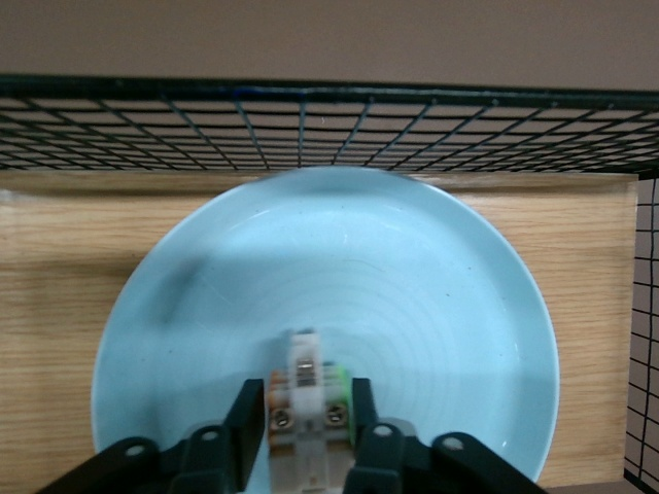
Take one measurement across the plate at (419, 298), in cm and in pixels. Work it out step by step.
Real size ≈ 17.8 cm
Opposite edges: (117, 301), (552, 330)
Size in the image = √((552 − 117)² + (330 − 301)²) = 436 px
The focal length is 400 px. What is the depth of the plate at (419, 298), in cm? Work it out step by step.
Distance = focal length × real size ÷ size in the image = 400 × 17.8 ÷ 436 = 16.3 cm
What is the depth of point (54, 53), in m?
0.251
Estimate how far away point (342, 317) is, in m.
0.172
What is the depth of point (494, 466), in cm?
9.9
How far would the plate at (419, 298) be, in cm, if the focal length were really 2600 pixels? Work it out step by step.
Distance = focal length × real size ÷ size in the image = 2600 × 17.8 ÷ 436 = 106.1 cm
